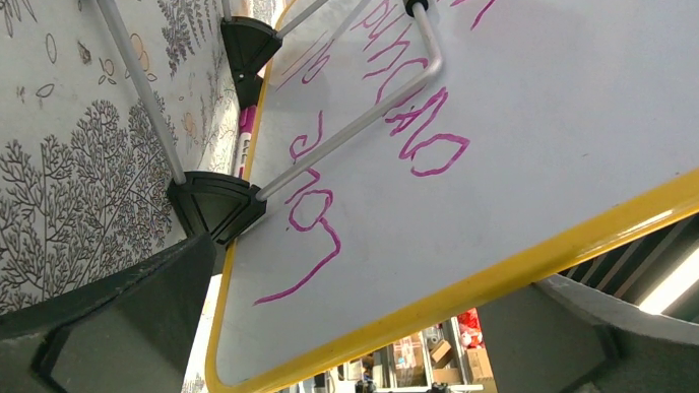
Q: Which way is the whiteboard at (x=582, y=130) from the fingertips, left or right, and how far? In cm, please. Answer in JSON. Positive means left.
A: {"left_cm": -6.6}
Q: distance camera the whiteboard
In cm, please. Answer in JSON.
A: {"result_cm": 11.5}
